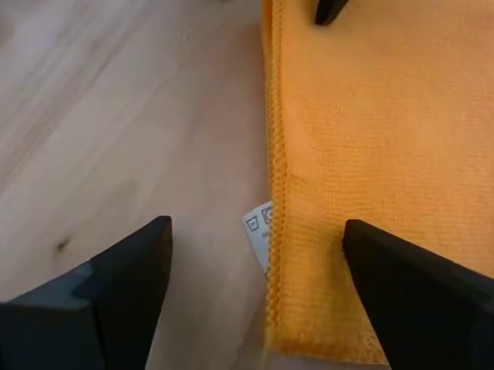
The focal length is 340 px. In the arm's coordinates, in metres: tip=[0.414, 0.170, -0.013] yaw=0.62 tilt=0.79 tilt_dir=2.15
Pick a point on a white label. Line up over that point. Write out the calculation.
White label: at (257, 231)
Spot straight below the gripper: (262, 242)
Gap right in the picture ≈ -0.001 m
Gap up in the picture ≈ 0.003 m
Picture right, in the arm's axes = (cos(yaw), sin(yaw)) = (cos(0.62), sin(0.62)) = (0.814, 0.581)
Picture up, in the arm's axes = (-sin(yaw), cos(yaw)) = (-0.581, 0.814)
Move = gap right * picture right + gap up * picture up = -0.001 * (0.814, 0.581) + 0.003 * (-0.581, 0.814) = (-0.003, 0.002) m
Goal = tip + move = (0.414, 0.170) + (-0.003, 0.002) = (0.411, 0.172) m
Length of the move = sqrt((-0.003)^2 + 0.002^2) = 0.004 m
Lined up to begin with (within 0.02 m)? 0.004 < 0.02, so yes
